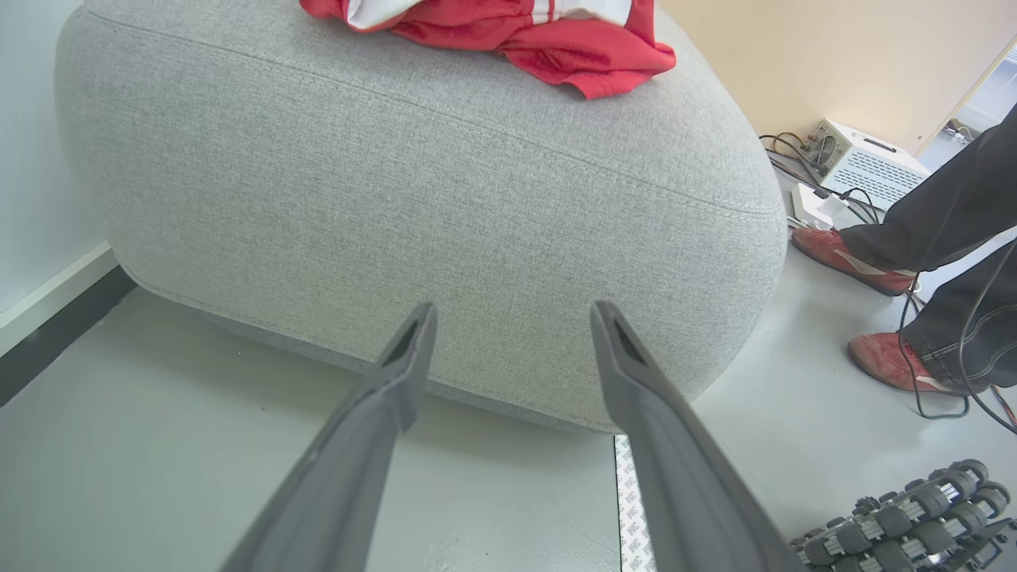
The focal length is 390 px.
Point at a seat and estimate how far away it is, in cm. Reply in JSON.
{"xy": [397, 175], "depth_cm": 22.9}
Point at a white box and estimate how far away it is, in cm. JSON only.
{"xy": [866, 158], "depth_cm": 108.5}
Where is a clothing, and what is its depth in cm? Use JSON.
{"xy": [541, 32], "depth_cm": 22.7}
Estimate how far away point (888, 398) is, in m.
0.606
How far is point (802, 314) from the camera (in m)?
0.722
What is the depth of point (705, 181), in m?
0.244
